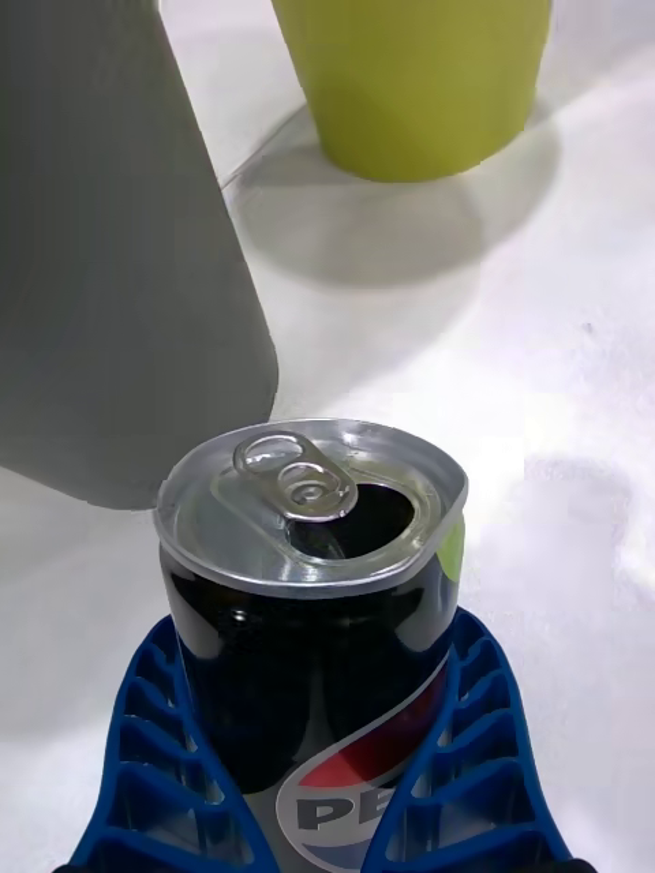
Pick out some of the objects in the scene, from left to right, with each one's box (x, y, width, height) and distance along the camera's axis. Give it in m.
1. gray container: [0, 0, 277, 509]; 0.191 m
2. yellow-green cup: [273, 0, 278, 181]; 0.310 m

